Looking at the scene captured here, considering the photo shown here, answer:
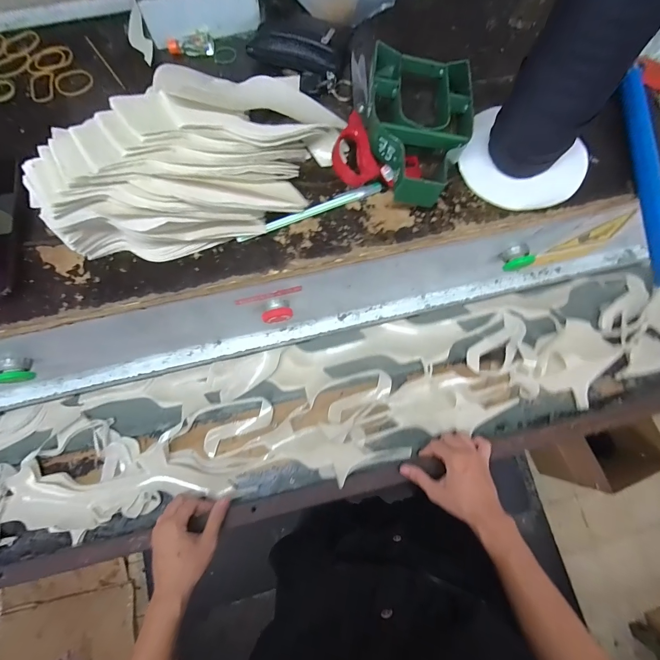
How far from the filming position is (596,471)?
116.1 cm

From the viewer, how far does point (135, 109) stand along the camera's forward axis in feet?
0.874

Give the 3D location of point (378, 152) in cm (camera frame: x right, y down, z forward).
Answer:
(4.9, -17.9, 33.3)

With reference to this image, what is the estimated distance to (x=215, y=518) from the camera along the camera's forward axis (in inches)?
19.56

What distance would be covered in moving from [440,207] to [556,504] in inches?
69.32

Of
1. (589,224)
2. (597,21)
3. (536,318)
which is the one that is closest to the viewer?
(597,21)

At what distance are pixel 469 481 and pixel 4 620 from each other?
218.6 cm

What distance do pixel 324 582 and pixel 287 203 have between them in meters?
0.439

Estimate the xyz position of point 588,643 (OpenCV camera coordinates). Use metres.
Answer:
(0.264, 0.320, 0.338)

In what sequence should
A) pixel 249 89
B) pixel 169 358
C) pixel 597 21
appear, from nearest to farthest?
pixel 597 21
pixel 249 89
pixel 169 358

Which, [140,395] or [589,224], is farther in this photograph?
[140,395]

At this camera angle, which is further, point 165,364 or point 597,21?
point 165,364

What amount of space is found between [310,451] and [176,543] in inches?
8.94

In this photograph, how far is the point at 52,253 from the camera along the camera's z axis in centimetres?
33.7

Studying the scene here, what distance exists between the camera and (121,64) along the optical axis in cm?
40.5

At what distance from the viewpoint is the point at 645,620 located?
140.6 centimetres

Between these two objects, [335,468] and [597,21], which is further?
[335,468]

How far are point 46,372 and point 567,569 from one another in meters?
2.026

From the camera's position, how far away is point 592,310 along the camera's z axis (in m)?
0.631

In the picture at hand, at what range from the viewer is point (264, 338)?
21.13 inches

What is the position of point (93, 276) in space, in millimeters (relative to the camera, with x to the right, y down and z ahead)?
(-234, -53, 329)

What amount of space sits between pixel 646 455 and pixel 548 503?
489 mm

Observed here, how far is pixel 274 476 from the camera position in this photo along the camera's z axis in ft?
1.846
